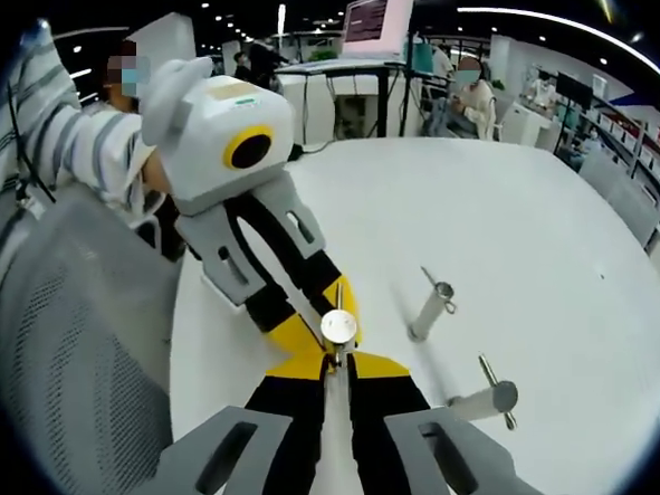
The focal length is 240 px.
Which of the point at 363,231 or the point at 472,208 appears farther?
the point at 472,208

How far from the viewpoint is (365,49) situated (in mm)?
505

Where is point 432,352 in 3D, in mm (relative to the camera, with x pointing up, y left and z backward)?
(-84, -82, -164)

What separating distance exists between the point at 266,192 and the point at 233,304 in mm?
74

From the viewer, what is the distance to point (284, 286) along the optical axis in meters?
0.215

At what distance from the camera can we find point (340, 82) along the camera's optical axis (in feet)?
4.856

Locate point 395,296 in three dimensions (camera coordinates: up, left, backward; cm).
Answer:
(-4.4, -5.9, -20.3)

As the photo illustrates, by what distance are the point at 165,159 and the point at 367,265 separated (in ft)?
0.633

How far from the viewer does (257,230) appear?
16.1 centimetres

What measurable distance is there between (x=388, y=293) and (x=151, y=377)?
23.6 cm

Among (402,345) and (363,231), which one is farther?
(363,231)

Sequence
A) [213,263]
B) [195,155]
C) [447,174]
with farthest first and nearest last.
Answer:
[447,174] > [213,263] > [195,155]

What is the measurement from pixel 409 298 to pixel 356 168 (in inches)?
9.79

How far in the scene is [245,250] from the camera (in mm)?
133

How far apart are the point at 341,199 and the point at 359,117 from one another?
7.477 feet

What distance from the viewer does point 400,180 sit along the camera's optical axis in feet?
1.135

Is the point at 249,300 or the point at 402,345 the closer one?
the point at 249,300

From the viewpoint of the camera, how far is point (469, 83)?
1.328 meters

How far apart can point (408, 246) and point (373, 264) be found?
0.157 ft

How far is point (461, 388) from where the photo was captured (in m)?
0.139

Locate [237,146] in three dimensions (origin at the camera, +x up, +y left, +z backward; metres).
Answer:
(0.045, 0.041, -0.094)

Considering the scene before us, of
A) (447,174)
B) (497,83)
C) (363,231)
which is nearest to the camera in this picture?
(363,231)

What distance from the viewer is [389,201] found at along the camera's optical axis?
30.5 centimetres
